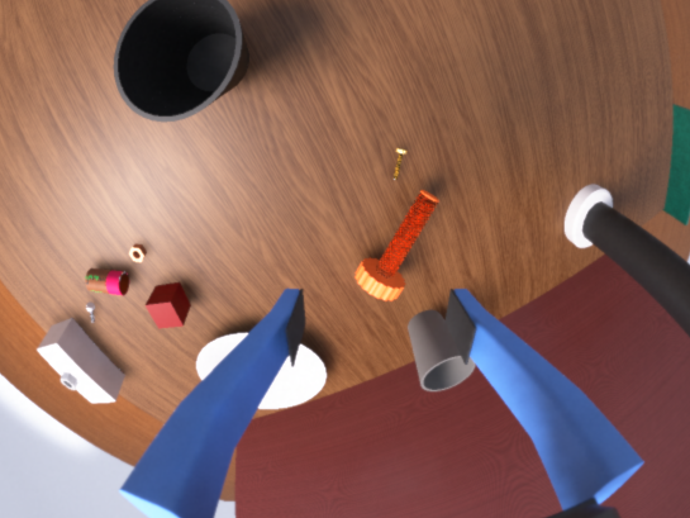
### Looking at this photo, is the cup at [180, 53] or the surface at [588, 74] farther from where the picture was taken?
The surface at [588, 74].

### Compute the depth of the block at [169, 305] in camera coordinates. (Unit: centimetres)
25.7 centimetres.

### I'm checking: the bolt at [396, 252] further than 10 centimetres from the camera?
Yes.

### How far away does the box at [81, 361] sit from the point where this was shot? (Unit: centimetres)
27.8 centimetres.

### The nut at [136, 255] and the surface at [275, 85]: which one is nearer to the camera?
The surface at [275, 85].

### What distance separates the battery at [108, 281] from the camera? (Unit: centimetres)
24.3 centimetres.

